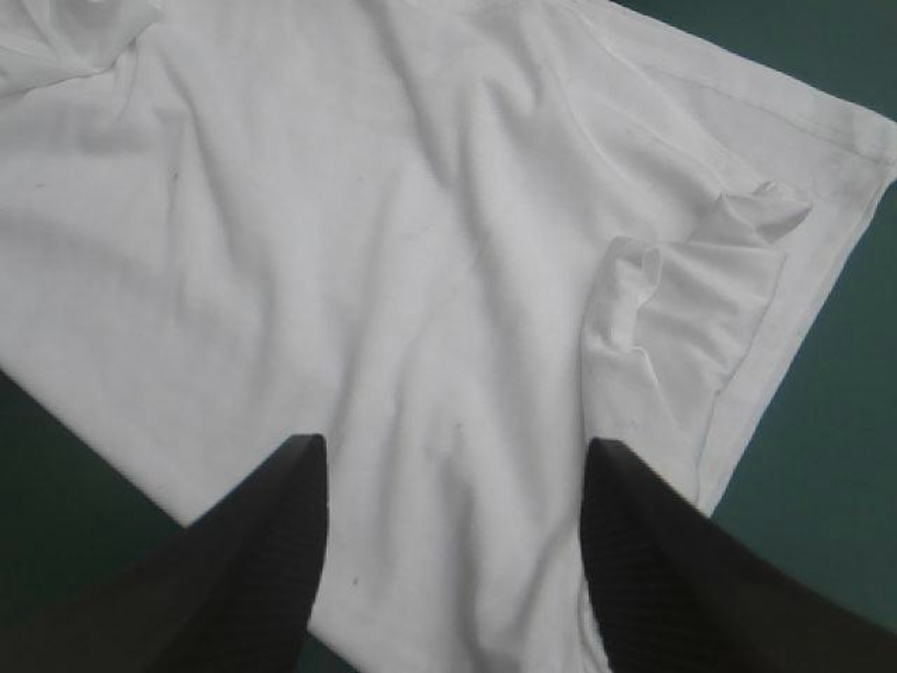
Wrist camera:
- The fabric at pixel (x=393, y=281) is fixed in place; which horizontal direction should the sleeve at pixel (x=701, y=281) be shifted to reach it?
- Left.
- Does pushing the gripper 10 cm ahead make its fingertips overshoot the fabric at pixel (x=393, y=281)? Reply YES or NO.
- NO.
